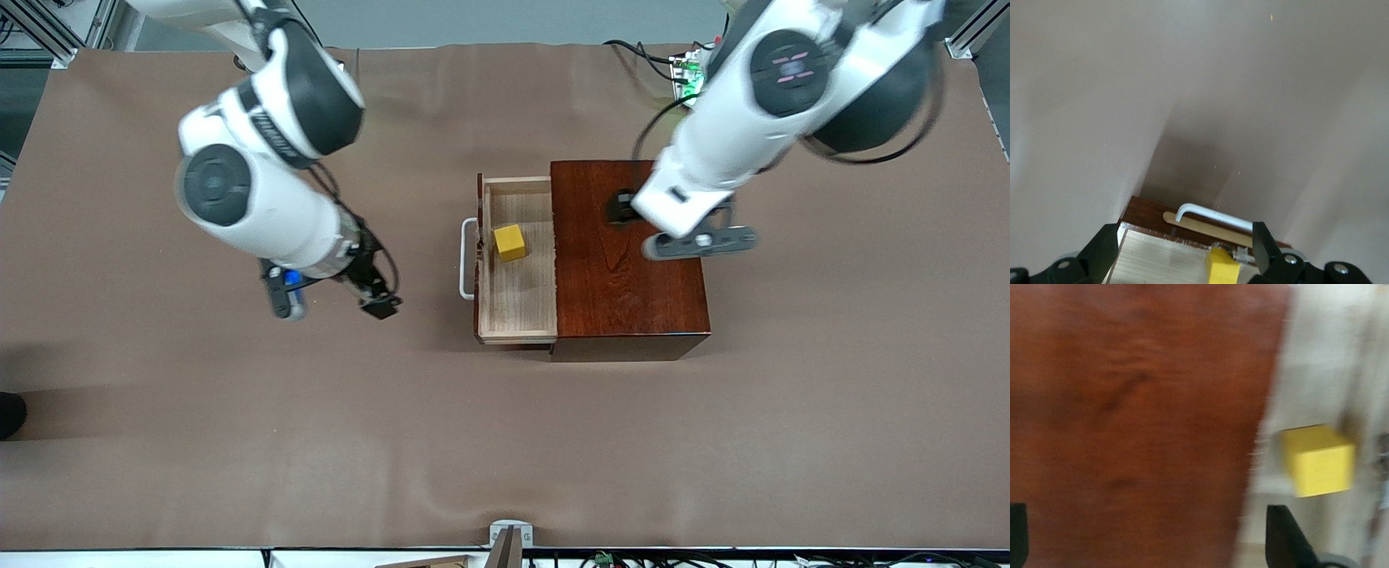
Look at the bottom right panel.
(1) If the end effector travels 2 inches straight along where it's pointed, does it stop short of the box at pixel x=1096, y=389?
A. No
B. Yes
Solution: B. Yes
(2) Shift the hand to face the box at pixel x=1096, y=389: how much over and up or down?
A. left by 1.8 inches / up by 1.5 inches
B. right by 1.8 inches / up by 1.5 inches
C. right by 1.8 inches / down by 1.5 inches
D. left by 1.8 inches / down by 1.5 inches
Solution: A. left by 1.8 inches / up by 1.5 inches
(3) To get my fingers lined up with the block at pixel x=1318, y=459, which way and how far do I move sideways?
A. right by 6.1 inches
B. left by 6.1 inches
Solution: A. right by 6.1 inches
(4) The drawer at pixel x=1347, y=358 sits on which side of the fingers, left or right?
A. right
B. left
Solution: A. right
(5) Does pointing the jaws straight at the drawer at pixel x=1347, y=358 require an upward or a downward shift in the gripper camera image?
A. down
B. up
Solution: B. up
